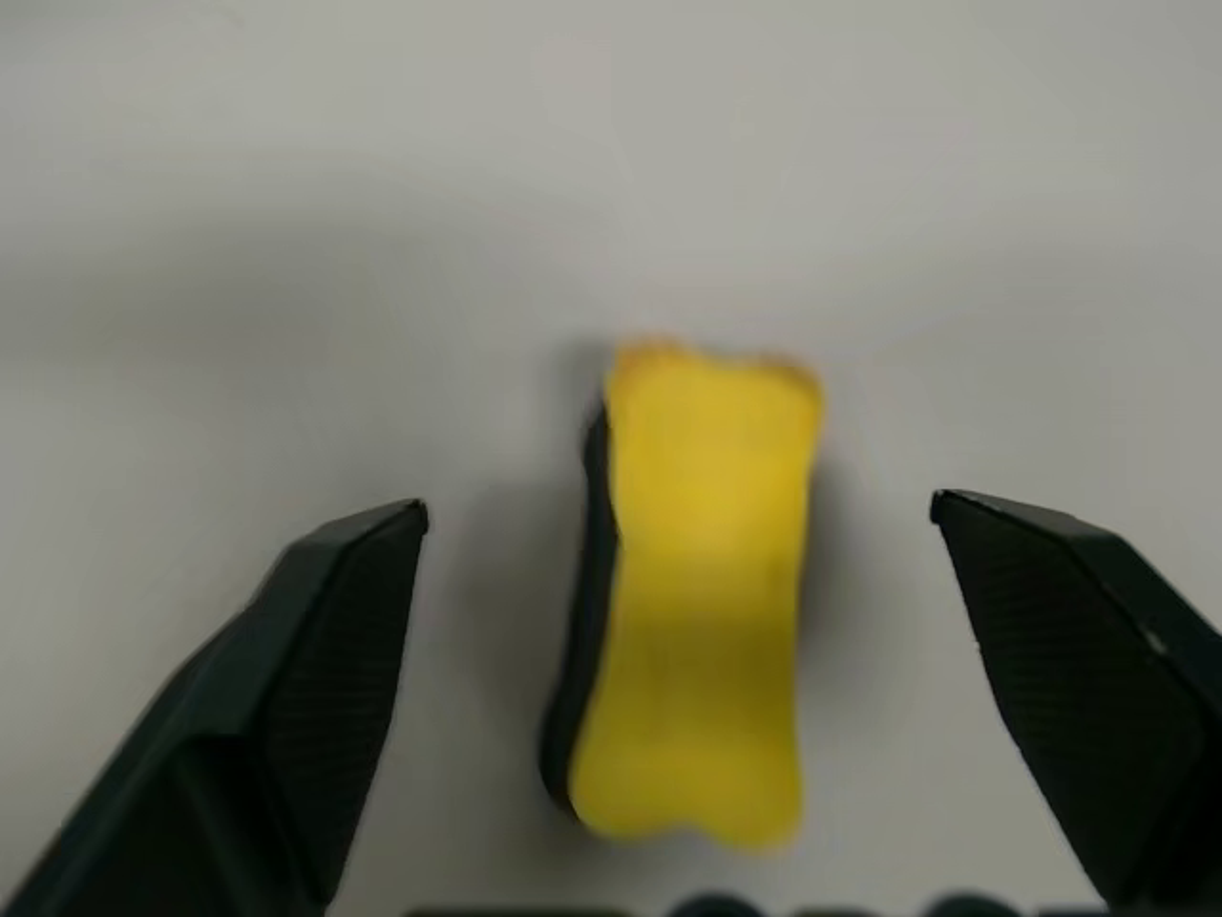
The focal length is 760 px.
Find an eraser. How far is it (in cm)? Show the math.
Location: (692, 593)
Opposite edges: (667, 829), (702, 351)
Apparent size = √((702 − 667)² + (829 − 351)²) = 479 px
Actual size ≈ 7.7 cm
Depth = focal length × actual size / apparent size = 760 × 7.7 / 479 = 12.2 cm
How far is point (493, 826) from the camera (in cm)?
11.4
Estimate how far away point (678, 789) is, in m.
0.110
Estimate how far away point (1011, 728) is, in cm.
8.6
